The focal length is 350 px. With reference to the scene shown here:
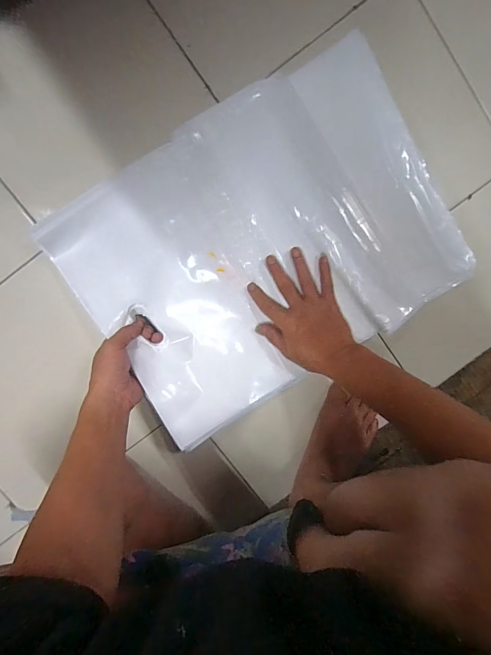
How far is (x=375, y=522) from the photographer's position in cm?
23.0

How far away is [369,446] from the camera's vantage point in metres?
0.519

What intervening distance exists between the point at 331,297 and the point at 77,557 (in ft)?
1.258

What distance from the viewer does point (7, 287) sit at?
1.652 ft

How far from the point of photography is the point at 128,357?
1.453 ft

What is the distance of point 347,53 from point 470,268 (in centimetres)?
33.0

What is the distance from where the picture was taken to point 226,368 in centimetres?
49.8

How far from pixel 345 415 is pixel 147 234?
1.254 feet

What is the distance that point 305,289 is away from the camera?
18.16 inches

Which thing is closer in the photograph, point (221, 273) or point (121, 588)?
point (121, 588)

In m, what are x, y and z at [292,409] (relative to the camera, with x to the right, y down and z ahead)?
(0.073, 0.128, 0.538)

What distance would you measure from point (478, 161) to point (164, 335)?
0.514 meters

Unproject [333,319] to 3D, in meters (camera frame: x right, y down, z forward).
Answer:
(0.114, -0.010, 0.448)

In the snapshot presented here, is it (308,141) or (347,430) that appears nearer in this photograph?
(308,141)

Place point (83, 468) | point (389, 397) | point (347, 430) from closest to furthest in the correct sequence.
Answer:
point (83, 468), point (389, 397), point (347, 430)

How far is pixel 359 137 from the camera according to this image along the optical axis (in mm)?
452

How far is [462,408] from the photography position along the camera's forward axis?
13.81 inches

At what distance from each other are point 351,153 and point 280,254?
15.8 cm

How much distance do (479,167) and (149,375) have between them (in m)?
0.554

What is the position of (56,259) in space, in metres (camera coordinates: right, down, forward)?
(-0.245, -0.088, 0.457)

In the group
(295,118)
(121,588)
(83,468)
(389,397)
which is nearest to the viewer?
(121,588)

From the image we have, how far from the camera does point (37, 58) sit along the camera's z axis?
0.459 meters

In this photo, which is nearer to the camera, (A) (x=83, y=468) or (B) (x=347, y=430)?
(A) (x=83, y=468)
